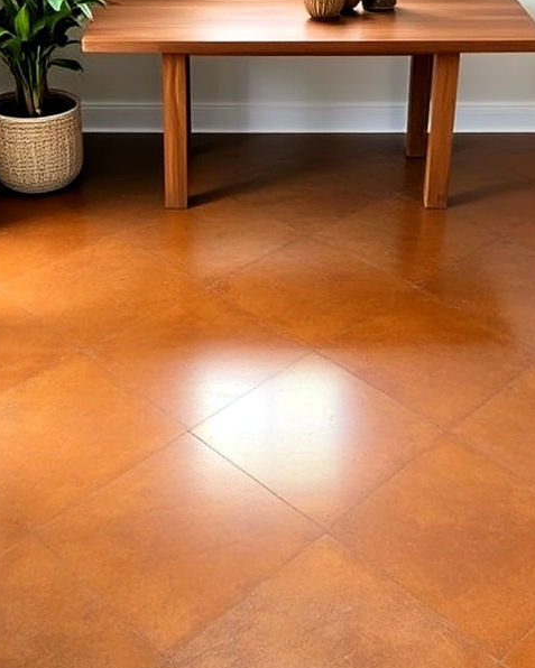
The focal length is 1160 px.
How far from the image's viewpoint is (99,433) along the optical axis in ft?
9.69

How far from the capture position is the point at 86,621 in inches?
92.2

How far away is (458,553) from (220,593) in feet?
1.76

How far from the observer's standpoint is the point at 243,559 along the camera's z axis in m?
2.52

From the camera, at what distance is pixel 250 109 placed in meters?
5.07

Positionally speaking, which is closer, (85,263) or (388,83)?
(85,263)

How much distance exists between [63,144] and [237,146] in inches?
34.9

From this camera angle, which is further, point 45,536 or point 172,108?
point 172,108

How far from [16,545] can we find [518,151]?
10.3ft

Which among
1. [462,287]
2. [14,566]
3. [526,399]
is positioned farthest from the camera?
[462,287]

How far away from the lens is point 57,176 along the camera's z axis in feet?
14.4

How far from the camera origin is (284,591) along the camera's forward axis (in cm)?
244

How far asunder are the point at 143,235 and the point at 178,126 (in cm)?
42

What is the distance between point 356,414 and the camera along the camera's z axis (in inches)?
121

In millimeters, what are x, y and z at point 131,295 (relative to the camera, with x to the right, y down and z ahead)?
(-430, -122, 3678)

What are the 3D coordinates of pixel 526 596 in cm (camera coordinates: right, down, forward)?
(54, 55, 243)

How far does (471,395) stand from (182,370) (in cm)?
80

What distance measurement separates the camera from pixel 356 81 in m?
5.03

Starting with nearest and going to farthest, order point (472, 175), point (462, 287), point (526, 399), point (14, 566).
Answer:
1. point (14, 566)
2. point (526, 399)
3. point (462, 287)
4. point (472, 175)

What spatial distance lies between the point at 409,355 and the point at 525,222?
1150 millimetres

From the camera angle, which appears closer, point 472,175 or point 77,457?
point 77,457

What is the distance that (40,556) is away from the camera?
2.52 meters

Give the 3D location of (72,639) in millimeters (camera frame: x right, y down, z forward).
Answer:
(-386, 605, 2293)
